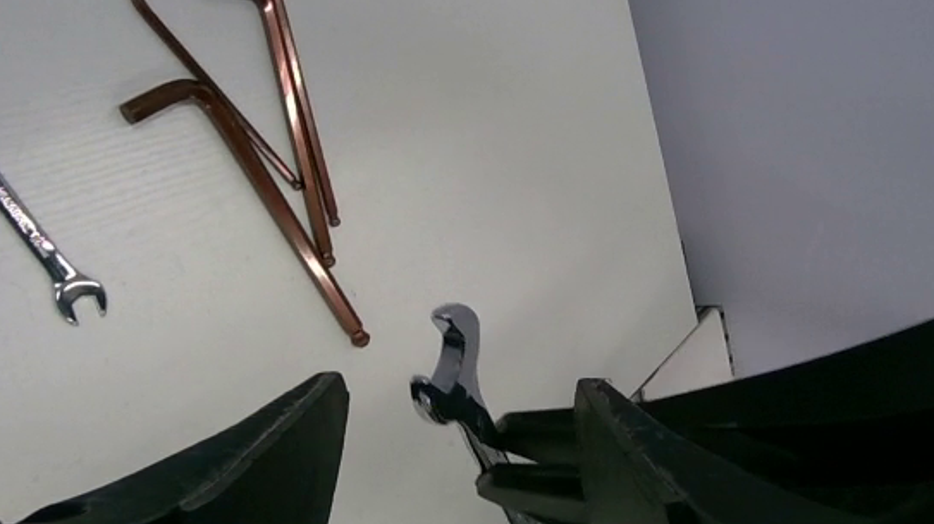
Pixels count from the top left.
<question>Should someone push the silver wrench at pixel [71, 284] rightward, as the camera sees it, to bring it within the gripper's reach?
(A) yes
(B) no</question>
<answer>A</answer>
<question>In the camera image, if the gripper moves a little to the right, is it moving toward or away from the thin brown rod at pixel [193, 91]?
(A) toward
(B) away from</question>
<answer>B</answer>
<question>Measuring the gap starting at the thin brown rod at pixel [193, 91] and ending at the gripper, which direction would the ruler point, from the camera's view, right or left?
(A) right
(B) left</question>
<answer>A</answer>
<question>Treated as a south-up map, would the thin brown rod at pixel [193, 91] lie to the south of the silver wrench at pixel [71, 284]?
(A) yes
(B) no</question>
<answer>A</answer>
